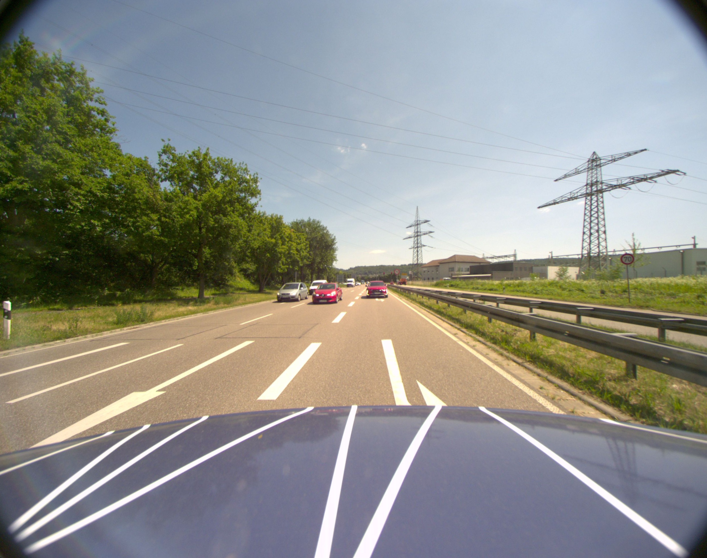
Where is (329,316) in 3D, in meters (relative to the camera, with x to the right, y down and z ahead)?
(-1.18, 1.63, 11.61)

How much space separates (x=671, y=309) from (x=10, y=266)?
34.9 meters

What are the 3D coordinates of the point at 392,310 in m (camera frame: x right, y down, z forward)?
(2.00, 1.52, 13.24)

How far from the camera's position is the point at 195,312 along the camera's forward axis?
1325 cm

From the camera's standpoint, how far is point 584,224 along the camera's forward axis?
145 ft

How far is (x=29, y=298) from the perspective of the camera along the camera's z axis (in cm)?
1368

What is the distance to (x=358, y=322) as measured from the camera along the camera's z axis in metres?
9.73

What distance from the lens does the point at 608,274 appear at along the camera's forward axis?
25.8 m

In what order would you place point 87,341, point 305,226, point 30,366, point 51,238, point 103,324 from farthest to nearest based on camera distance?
point 305,226 > point 51,238 > point 103,324 > point 87,341 > point 30,366

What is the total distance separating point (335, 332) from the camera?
8092mm

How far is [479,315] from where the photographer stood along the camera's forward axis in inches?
279

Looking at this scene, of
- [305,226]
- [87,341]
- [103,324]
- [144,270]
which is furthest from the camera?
[305,226]

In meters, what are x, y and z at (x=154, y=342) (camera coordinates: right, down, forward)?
(-6.05, 1.82, 7.50)

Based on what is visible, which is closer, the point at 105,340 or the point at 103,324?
the point at 105,340

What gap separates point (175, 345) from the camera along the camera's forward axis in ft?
22.9

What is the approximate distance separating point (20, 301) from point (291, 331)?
54.0ft

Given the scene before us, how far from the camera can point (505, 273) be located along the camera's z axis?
71.0 m

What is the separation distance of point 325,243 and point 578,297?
36551 millimetres

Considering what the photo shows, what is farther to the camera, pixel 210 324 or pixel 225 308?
pixel 225 308

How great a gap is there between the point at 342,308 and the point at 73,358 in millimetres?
10605

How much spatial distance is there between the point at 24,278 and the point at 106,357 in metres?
13.7

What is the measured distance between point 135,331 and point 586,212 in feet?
204

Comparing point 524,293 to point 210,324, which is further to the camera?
point 524,293
